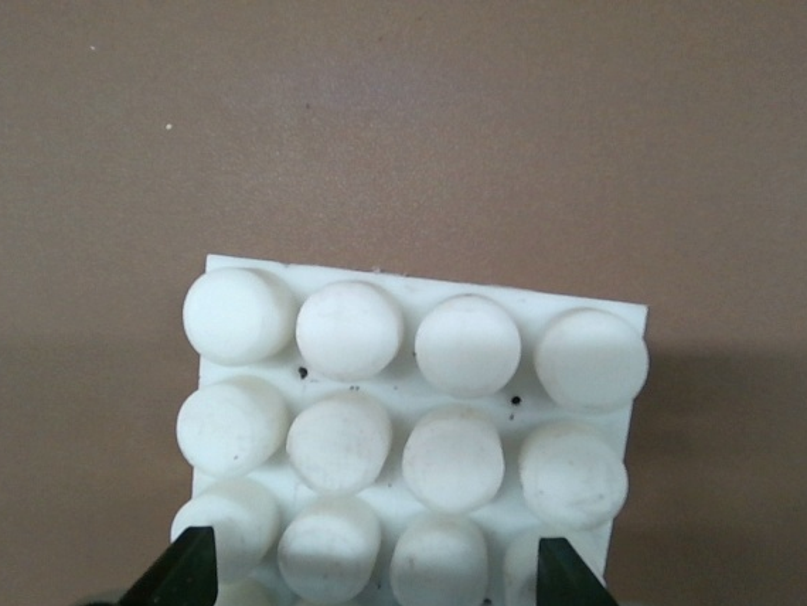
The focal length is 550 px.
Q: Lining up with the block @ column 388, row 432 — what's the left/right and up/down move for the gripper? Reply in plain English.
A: Correction is 0.1 inches to the right and 1.4 inches up.
